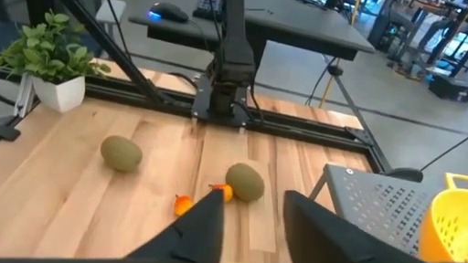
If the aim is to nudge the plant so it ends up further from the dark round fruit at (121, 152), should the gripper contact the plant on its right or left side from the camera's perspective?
right
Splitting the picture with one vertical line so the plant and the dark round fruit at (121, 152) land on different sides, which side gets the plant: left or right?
left
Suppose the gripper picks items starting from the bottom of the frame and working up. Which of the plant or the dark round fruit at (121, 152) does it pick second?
the plant
